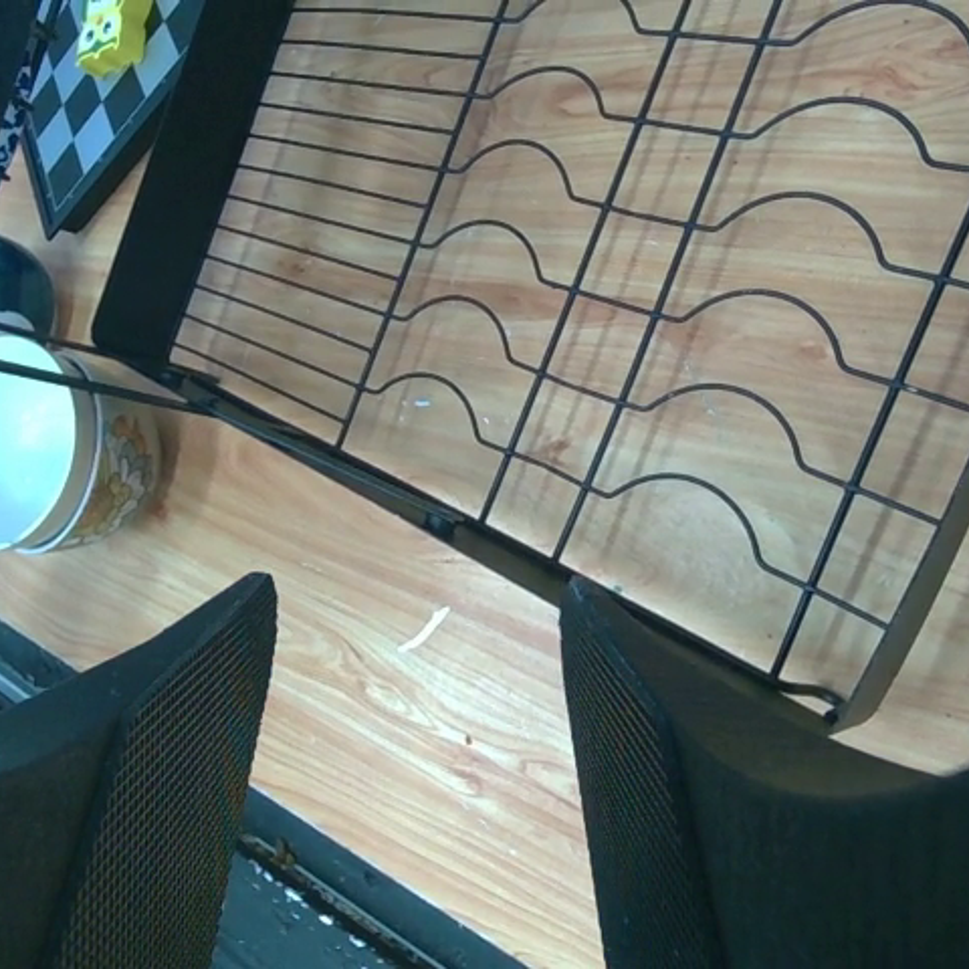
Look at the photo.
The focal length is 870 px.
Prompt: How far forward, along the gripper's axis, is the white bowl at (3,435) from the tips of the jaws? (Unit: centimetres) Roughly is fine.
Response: 27

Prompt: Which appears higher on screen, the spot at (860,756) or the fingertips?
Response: The fingertips.

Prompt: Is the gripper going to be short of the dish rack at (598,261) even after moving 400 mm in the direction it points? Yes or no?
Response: No.

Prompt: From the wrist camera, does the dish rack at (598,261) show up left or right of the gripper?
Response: right

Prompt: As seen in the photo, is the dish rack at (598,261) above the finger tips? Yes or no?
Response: Yes.

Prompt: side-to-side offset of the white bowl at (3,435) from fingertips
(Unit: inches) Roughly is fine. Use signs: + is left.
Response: +10

